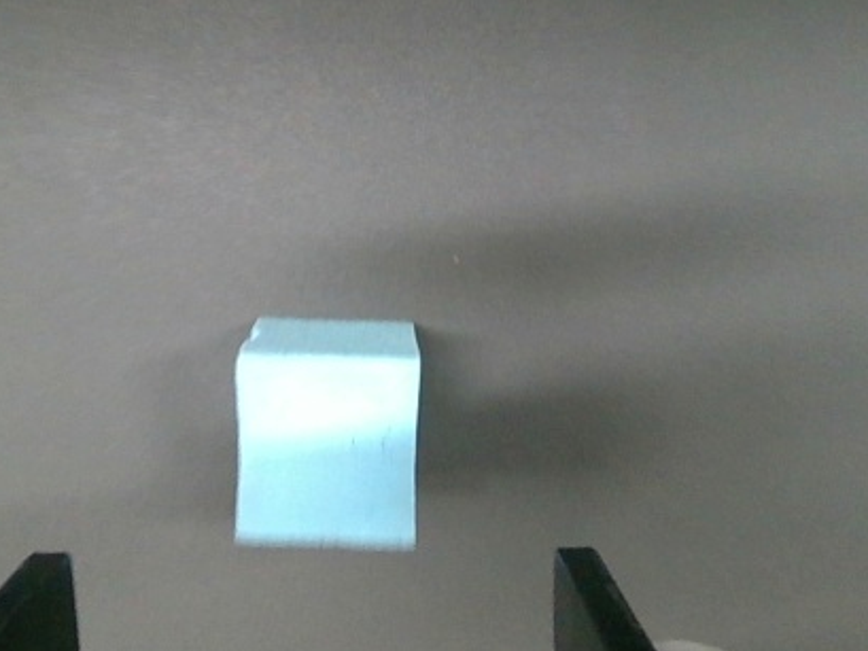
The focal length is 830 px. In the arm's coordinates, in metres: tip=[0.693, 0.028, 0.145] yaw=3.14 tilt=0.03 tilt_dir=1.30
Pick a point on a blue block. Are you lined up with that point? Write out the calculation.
Blue block: pixel (327, 389)
Going straight down, the gripper lands at: (339, 456)
Error right in the picture ≈ -0.003 m
Error up in the picture ≈ 0.022 m
Picture right, in the arm's axes = (cos(yaw), sin(yaw)) = (cos(3.14), sin(3.14)) = (-1.000, 0.002)
Picture up, in the arm's axes = (-sin(yaw), cos(yaw)) = (-0.002, -1.000)
Move = error right * picture right + error up * picture up = -0.003 * (-1.000, 0.002) + 0.022 * (-0.002, -1.000) = (0.003, -0.022) m
New position = tip + move = (0.693, 0.028) + (0.003, -0.022) = (0.696, 0.006) m
Length of the move = sqrt(0.003^2 + (-0.022)^2) = 0.022 m
Lined up (within 0.02 m)? 0.022 >= 0.02, so no
